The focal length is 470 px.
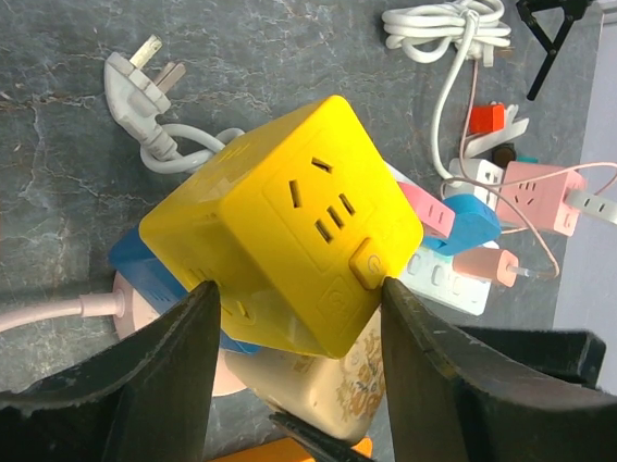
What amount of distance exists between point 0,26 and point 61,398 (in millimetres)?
192

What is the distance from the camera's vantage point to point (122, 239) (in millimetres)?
218

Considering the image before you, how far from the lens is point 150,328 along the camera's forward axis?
10.2 cm

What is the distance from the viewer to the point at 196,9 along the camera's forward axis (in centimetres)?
25.2

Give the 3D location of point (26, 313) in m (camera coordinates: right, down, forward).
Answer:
(-0.119, 0.035, 0.195)

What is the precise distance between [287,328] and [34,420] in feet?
0.305

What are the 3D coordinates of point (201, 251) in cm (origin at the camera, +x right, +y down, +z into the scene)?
(-2.9, 0.6, 12.9)

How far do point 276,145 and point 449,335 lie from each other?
0.210ft

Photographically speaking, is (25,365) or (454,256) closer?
(25,365)

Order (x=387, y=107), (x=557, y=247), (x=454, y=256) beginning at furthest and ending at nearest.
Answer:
(x=557, y=247)
(x=454, y=256)
(x=387, y=107)

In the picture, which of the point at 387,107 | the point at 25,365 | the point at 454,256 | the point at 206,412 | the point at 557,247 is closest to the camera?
the point at 206,412

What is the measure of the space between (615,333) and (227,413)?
682 mm

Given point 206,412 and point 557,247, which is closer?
point 206,412

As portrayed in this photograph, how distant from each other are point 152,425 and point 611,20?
939 mm

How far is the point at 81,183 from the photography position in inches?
8.71

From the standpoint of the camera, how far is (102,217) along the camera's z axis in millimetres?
231

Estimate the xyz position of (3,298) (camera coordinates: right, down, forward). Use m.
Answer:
(-0.135, 0.030, 0.204)

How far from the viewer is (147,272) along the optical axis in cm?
19.4

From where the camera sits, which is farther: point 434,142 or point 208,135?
point 434,142

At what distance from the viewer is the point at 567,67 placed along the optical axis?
65.8 cm

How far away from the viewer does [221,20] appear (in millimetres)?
263

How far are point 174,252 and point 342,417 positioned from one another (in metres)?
0.111

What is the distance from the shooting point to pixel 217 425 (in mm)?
299
